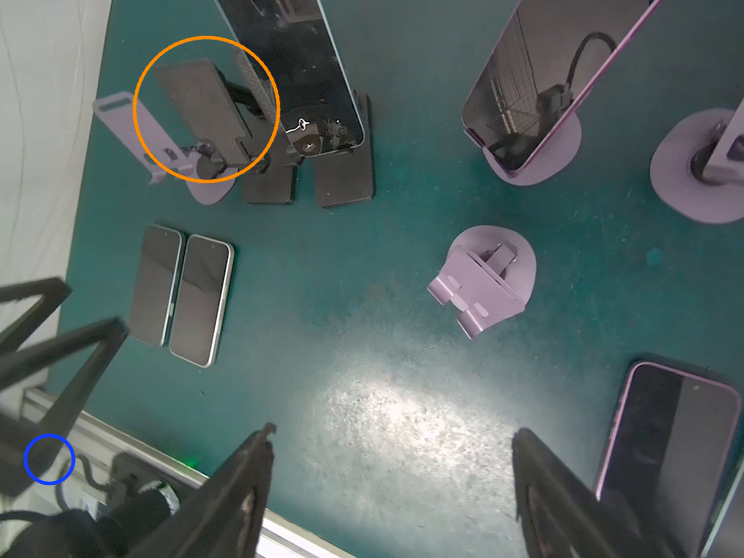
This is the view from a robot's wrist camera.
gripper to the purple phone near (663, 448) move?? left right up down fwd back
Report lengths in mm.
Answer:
right 217, down 144 and forward 97
